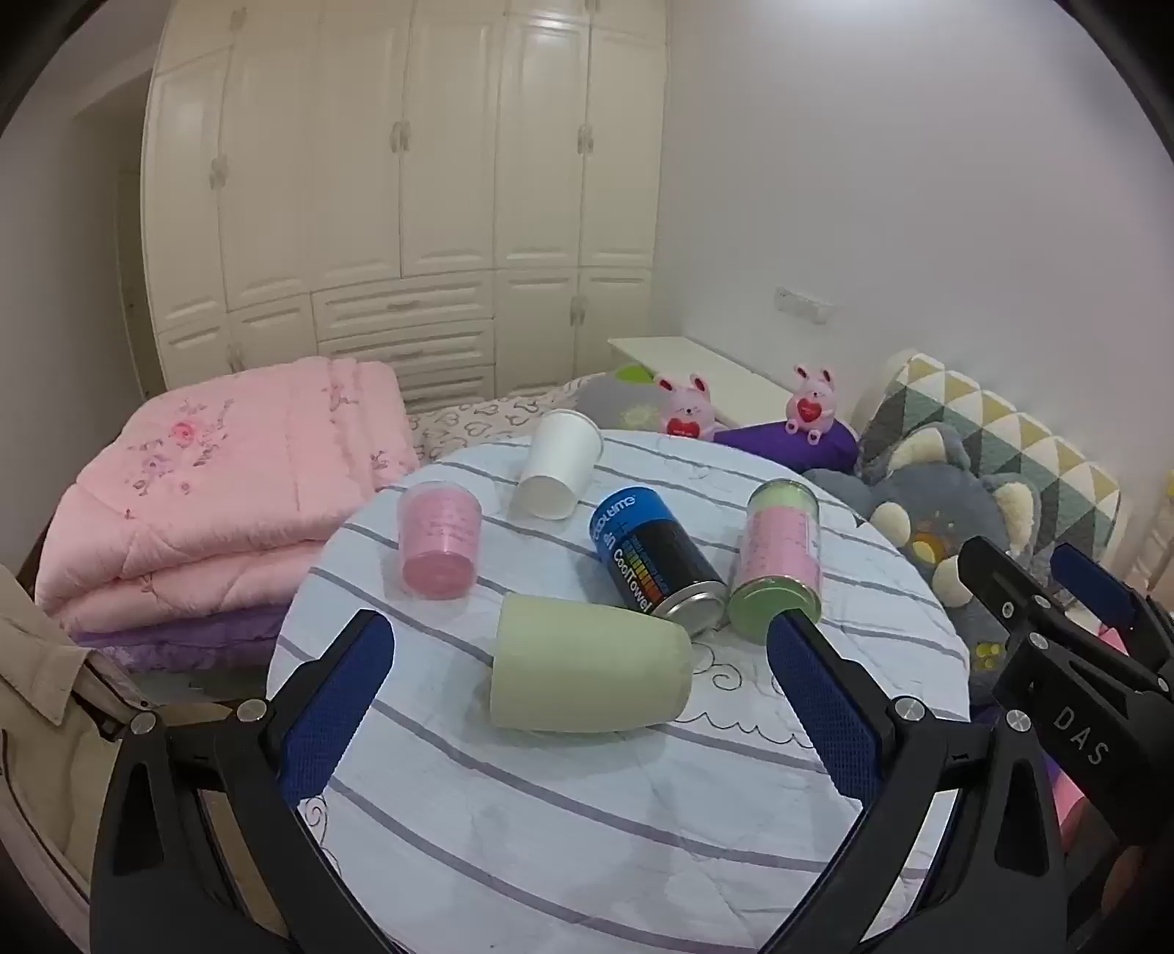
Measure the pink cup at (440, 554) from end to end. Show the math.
Real size ≈ 8.6 cm
Edge pixels: (440, 482), (440, 599)
Apparent size = 599 - 482 = 117 px
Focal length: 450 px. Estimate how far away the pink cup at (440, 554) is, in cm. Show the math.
Distance from the camera = focal length * real size / apparent size = 450 * 8.6 / 117 = 33.1 cm
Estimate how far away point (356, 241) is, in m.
1.467
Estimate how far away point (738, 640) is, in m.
0.295
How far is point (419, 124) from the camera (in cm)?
128.6
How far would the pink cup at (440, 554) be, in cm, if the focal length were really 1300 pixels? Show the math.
Distance from the camera = focal length * real size / apparent size = 1300 * 8.6 / 117 = 95.6 cm
